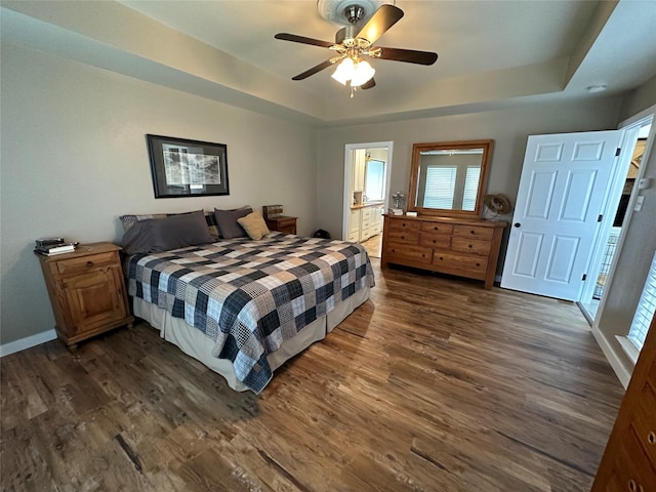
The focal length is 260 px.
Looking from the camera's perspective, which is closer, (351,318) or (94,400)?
(94,400)

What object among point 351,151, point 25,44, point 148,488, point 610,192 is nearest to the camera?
point 148,488

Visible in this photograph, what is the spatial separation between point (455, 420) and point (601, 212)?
3005 millimetres

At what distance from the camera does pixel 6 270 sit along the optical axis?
208cm

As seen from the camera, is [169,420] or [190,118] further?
[190,118]

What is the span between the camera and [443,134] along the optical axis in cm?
389

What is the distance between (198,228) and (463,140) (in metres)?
3.72

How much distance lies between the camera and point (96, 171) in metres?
2.47

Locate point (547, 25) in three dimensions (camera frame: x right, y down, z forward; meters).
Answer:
(1.78, -1.79, 2.12)

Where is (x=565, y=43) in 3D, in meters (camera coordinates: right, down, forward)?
(2.14, -1.83, 2.37)

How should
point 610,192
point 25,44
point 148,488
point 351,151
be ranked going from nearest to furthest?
point 148,488, point 25,44, point 610,192, point 351,151

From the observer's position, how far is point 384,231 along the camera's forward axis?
13.9ft

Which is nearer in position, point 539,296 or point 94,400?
point 94,400

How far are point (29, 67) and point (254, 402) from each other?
3054 millimetres

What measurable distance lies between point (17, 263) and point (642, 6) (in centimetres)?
454

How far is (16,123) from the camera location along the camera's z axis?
6.64 feet

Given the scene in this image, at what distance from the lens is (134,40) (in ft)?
6.92

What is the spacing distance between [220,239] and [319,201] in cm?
259

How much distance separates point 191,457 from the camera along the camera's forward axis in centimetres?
136

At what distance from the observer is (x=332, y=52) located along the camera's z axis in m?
2.72

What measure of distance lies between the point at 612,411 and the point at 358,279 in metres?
1.99

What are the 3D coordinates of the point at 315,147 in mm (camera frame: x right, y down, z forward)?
(-249, -1920, 5082)

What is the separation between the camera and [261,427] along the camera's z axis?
1528mm
